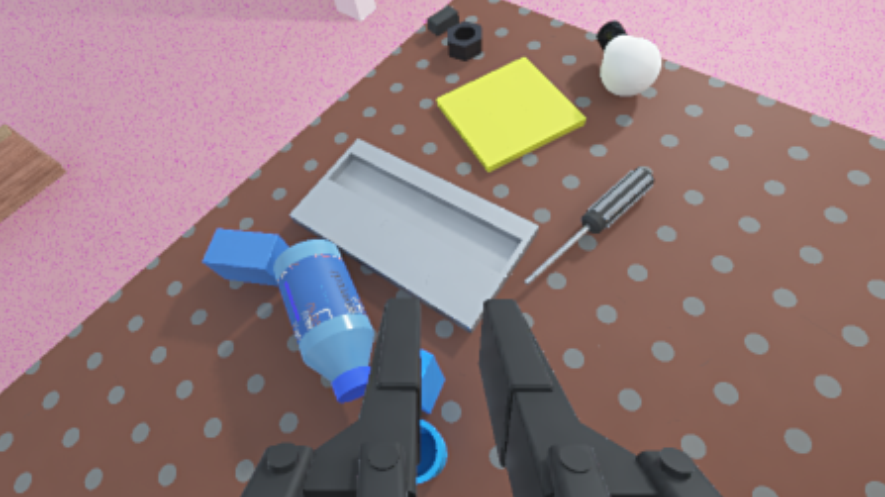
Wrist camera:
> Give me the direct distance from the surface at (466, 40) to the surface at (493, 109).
4.0 in
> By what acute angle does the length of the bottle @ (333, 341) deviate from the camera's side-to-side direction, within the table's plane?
63 deg
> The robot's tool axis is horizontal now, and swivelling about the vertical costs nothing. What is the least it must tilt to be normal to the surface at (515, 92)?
90 deg
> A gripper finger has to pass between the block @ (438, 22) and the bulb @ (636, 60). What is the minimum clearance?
6.4 in
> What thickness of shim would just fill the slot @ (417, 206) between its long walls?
1.5 in
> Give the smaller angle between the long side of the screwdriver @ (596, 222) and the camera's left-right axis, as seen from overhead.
42 deg
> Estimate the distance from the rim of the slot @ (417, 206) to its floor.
0.4 in
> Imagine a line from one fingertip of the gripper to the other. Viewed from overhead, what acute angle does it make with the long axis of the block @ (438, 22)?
37 deg
